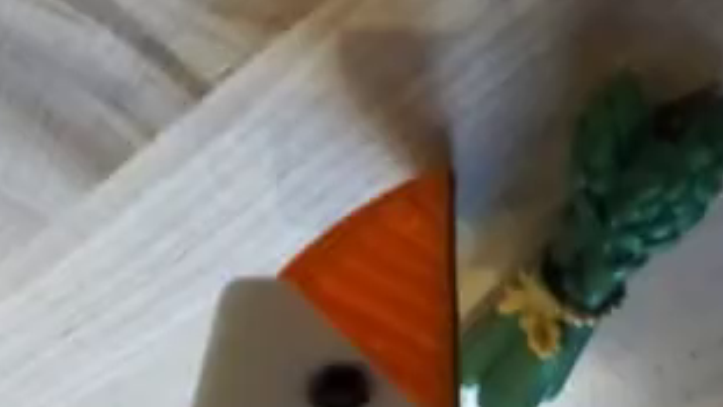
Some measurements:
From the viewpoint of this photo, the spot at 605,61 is seven inches away.
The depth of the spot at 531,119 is seven inches.
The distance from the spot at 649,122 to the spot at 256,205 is four inches.
